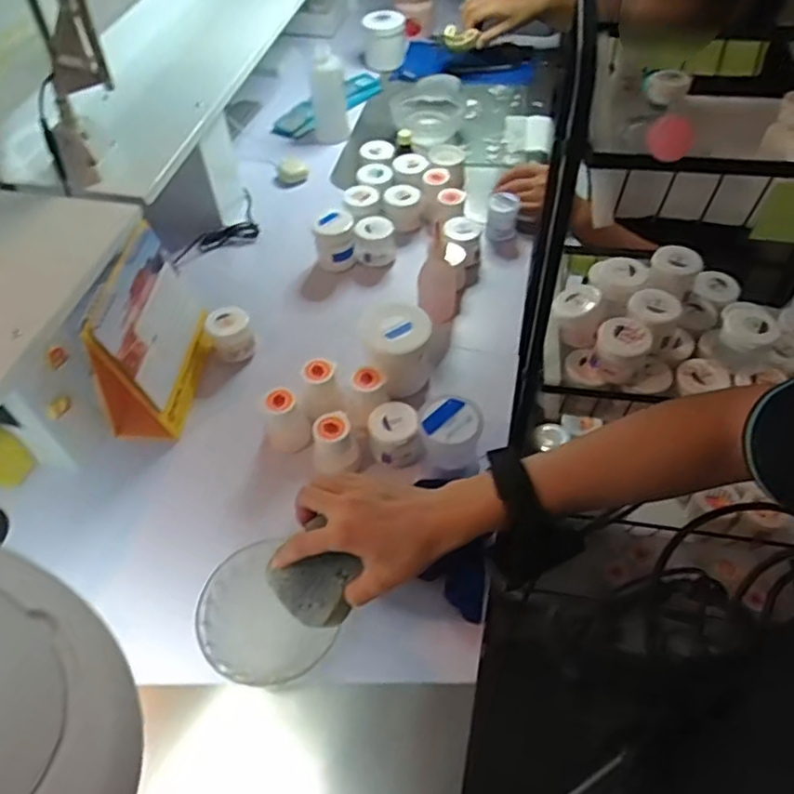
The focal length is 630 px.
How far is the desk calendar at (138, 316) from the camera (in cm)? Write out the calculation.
Edge pixels: (144, 220), (176, 439)
True size ≈ 23.5 cm
Size in pixels = √((176 − 144)² + (439 − 220)²) = 221 px
Depth = focal length × true size / size in pixels = 630 × 23.5 / 221 = 67.0 cm
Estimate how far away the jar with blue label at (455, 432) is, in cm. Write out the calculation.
Edge pixels: (451, 395), (450, 478)
True size ≈ 8.3 cm
Size in pixels = √((451 − 450)² + (478 − 395)²) = 83 px
Depth = focal length × true size / size in pixels = 630 × 8.3 / 83 = 63.0 cm
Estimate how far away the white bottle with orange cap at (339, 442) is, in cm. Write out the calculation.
Edge pixels: (337, 410), (337, 473)
True size ≈ 6.4 cm
Size in pixels = 473 − 410 = 63 px
Depth = focal length × true size / size in pixels = 630 × 6.4 / 63 = 64.0 cm
